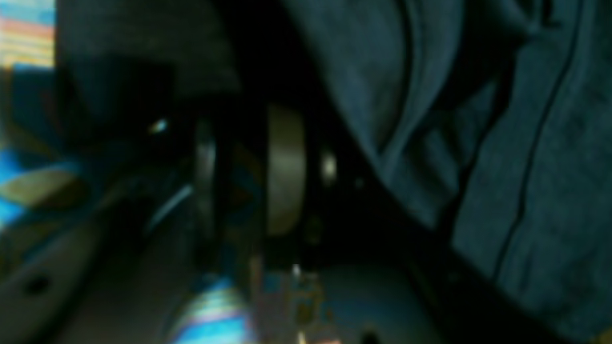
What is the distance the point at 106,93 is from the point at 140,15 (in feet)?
0.066

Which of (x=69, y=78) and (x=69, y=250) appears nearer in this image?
(x=69, y=250)

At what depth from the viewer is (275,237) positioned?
97 millimetres

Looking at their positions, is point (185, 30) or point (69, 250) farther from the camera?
point (185, 30)

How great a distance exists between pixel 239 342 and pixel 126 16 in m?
0.113

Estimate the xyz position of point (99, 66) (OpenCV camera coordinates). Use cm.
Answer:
(-4.8, -2.5, 9.6)

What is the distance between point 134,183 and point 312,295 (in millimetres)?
98

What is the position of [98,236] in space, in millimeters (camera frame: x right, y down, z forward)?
(-35, 11, 70)

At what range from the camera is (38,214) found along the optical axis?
109 millimetres

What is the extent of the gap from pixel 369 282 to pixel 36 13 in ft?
0.334

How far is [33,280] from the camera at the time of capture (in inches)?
2.39

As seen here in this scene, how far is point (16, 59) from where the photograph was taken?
10.2 centimetres

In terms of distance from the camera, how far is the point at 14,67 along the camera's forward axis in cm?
10.2

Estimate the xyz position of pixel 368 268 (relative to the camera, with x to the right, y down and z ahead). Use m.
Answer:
(0.011, 0.017, 0.080)

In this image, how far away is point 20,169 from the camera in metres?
0.106

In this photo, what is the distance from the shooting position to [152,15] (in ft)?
0.324

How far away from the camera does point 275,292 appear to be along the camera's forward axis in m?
0.155

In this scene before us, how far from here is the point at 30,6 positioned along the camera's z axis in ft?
0.332

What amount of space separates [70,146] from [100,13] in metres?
0.037

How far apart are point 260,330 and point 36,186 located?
0.293 feet
